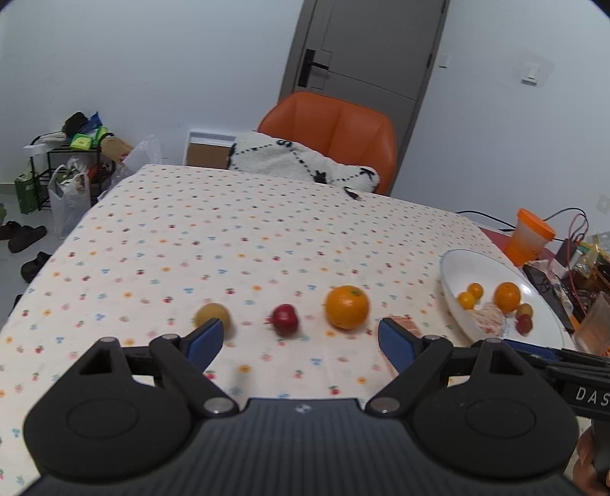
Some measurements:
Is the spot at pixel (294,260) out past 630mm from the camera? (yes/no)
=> No.
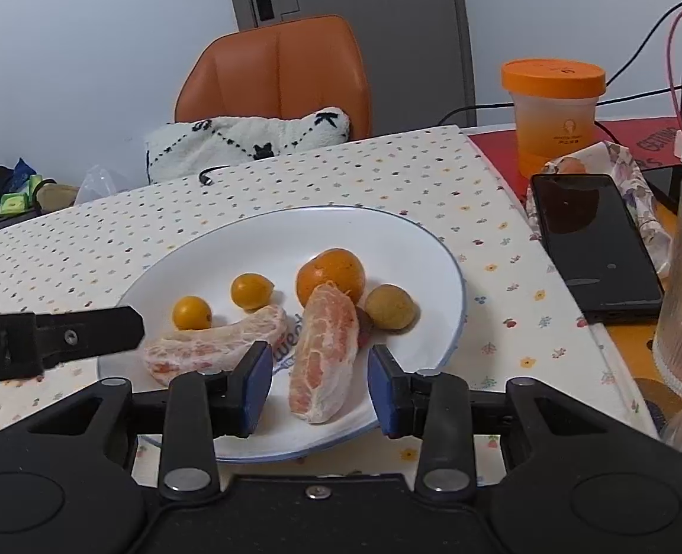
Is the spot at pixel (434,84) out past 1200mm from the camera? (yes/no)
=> Yes.
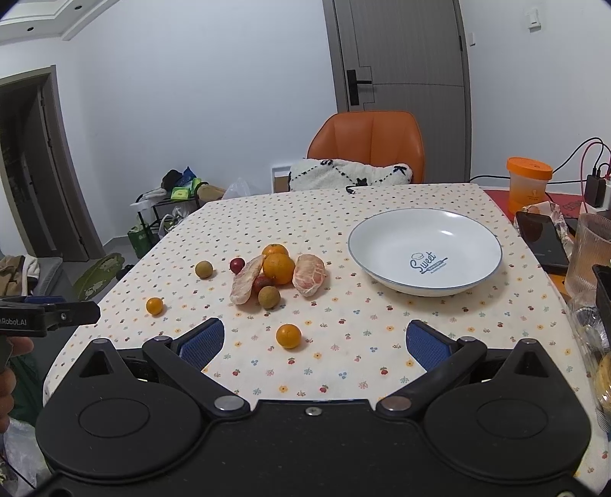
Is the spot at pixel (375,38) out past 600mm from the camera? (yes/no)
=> Yes.
